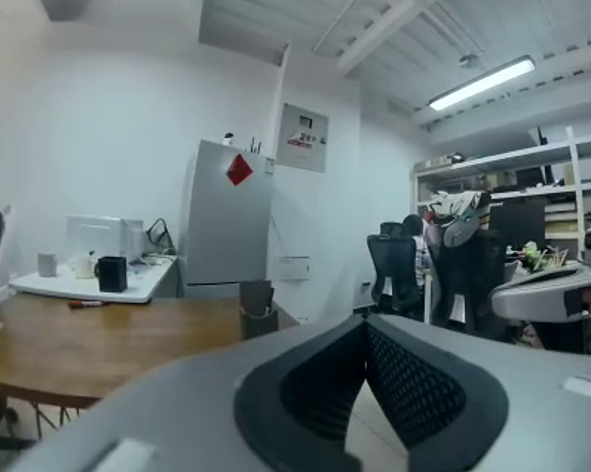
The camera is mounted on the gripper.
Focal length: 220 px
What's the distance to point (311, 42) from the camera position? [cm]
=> Roughly 187.3 cm
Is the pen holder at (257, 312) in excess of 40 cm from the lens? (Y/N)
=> Y
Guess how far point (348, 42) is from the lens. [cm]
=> Roughly 177.3 cm
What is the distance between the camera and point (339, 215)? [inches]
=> Roughly 84.8 in
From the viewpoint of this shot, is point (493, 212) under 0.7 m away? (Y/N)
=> N
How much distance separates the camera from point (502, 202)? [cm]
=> Roughly 171.6 cm
